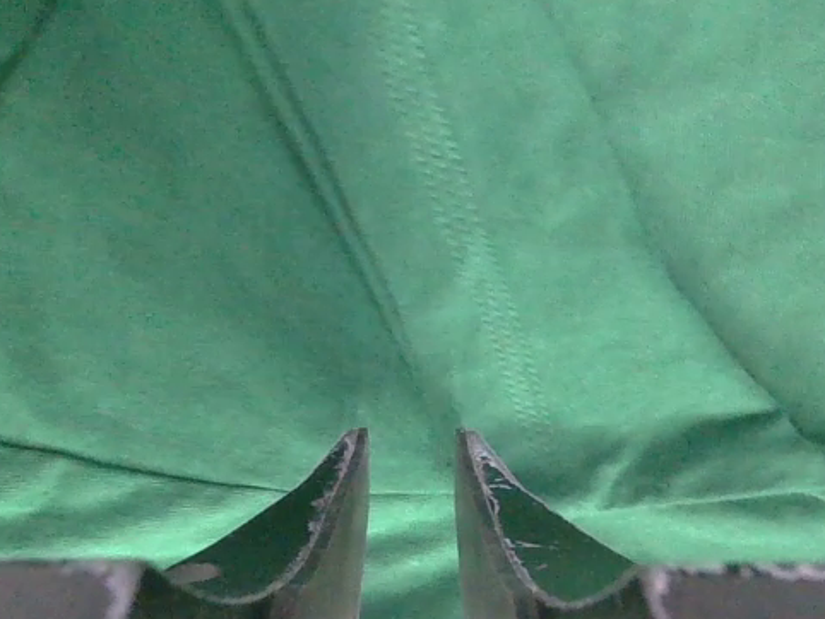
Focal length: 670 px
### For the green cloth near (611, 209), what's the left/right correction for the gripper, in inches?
1.7 in to the right

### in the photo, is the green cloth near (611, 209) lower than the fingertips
No

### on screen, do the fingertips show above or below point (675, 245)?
Below

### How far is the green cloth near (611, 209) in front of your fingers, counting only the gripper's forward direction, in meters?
About 0.038 m

